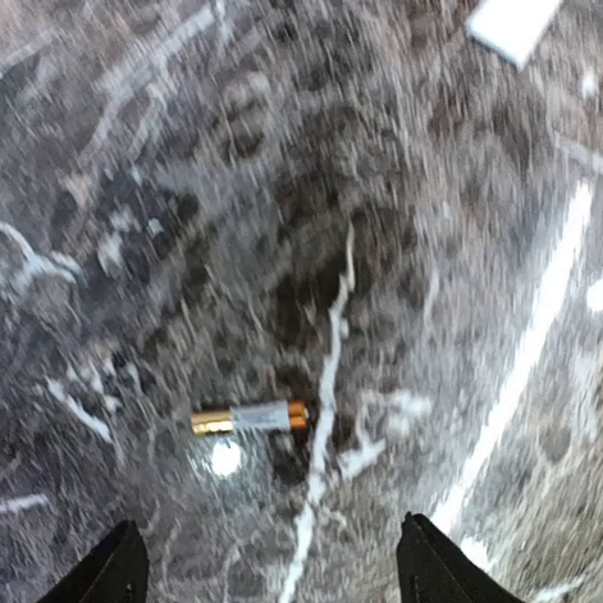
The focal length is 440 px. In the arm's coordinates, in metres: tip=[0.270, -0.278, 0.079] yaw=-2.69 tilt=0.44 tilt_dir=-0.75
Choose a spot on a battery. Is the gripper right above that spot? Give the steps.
Battery: pixel (278, 415)
Going straight down, the gripper lands at: (303, 447)
Offset right in the image ≈ -0.009 m
Offset up in the image ≈ 0.013 m
Image right, in the arm's axes = (cos(yaw), sin(yaw)) = (cos(-2.69), sin(-2.69)) = (-0.900, -0.436)
Image up, in the arm's axes = (-sin(yaw), cos(yaw)) = (0.436, -0.900)
Move = offset right × image right + offset up × image up = -0.009 × (-0.900, -0.436) + 0.013 × (0.436, -0.900) = (0.014, -0.008) m
Goal = tip + move = (0.270, -0.278) + (0.014, -0.008) = (0.284, -0.286) m
Length of the move = √(0.014² + (-0.008)²) = 0.016 m
Lined up (within 0.02 m)? 0.016 < 0.02, so yes
